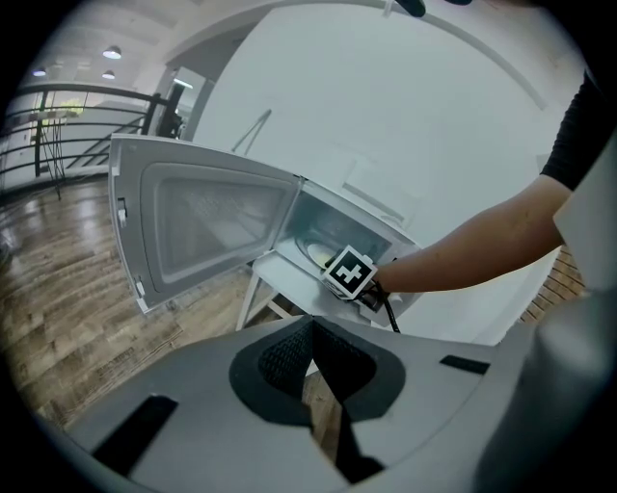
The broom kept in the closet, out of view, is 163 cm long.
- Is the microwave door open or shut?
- Open
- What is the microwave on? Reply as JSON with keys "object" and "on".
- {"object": "microwave", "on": "white stand"}
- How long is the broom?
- The broom is 163 cm long.
- how far away is pixel [191, 205] from pixel [411, 142]
- 78.7 centimeters or so.
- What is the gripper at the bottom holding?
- Nothing
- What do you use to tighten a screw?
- A screwdriver
- How far does the camera sit from the white stand at [274, 284]?
- Approximately 35.6 centimeters.
- Could you work out the distance between pixel [247, 279] and the white stand at [274, 284]?
- Best guess: 56.9 centimeters.
